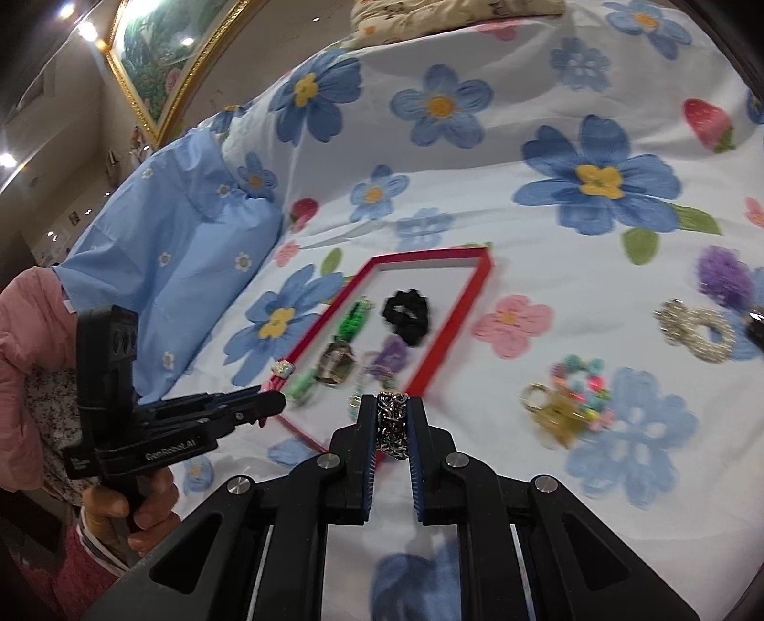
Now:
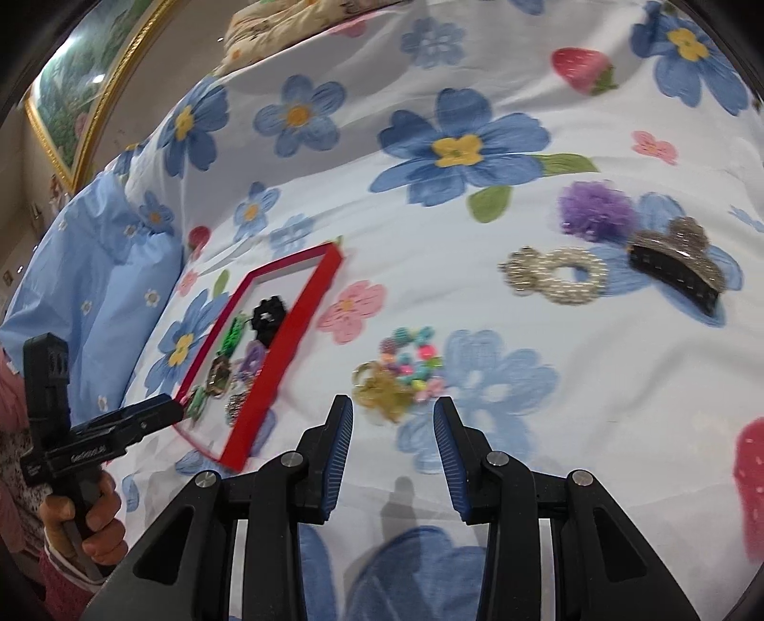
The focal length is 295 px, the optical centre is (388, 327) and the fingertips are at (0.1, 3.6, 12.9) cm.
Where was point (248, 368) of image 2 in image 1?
[383, 362]
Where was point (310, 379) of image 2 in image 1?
[468, 388]
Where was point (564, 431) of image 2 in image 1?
[695, 469]
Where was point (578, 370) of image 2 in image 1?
[711, 419]
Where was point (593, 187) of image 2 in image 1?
[726, 254]
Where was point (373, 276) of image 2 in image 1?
[530, 293]
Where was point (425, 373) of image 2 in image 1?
[597, 404]
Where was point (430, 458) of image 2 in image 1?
[596, 484]
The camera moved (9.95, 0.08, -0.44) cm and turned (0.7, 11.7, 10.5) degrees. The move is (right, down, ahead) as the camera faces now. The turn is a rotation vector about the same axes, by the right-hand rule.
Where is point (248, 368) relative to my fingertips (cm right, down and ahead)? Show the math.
In image 1: (383, 362)
Lens distortion: too large to triangulate
Estimated depth ≈ 30.7 cm
Right of the camera ≈ -16.0 cm
Down from the camera ≈ 4.7 cm
Offset = (right, down, depth) − fingertips = (-16.0, 4.7, 30.7) − (0.1, 3.6, 12.9) = (-16.1, 1.1, 17.8) cm
Between the fingers? no
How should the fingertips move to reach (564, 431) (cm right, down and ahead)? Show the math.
In image 1: (695, 469)
Lens distortion: too large to triangulate
Estimated depth ≈ 14.0 cm
Right of the camera ≈ 10.1 cm
Down from the camera ≈ 6.0 cm
Offset = (right, down, depth) − fingertips = (10.1, 6.0, 14.0) − (0.1, 3.6, 12.9) = (10.0, 2.4, 1.1) cm
Between the fingers? no
